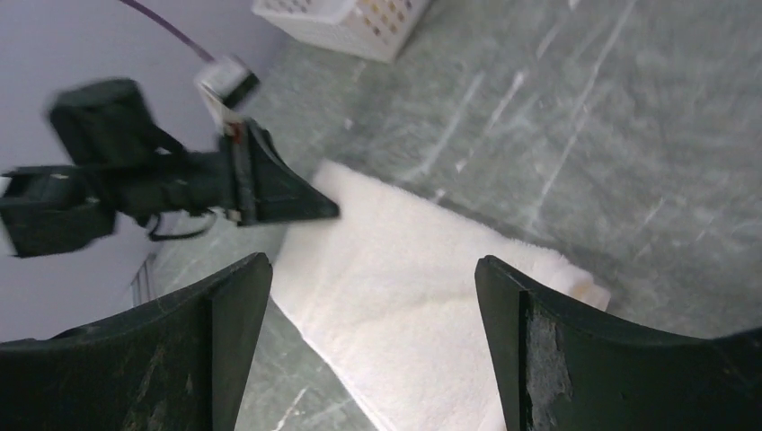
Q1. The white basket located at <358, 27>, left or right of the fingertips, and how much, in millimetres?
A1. 26 millimetres to the left

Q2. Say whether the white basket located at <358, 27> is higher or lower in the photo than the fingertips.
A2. Higher

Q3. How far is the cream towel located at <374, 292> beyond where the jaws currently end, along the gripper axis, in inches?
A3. Approx. 2.8 inches

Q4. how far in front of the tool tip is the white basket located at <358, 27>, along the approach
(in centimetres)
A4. Approx. 32.3 centimetres

